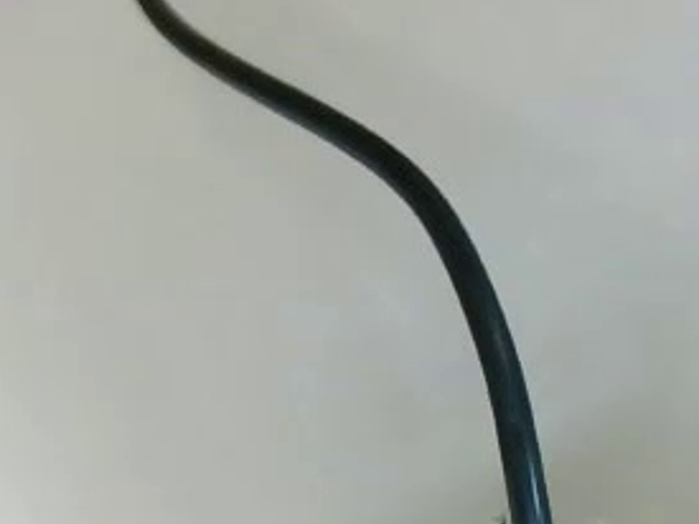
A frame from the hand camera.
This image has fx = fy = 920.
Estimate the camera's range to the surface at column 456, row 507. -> Approx. 11 inches
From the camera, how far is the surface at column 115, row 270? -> Approx. 13 inches
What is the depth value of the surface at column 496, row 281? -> Approx. 11 inches
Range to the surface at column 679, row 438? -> Approx. 10 inches
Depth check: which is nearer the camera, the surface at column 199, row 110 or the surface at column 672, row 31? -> The surface at column 672, row 31
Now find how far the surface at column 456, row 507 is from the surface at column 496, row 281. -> Approx. 3 inches
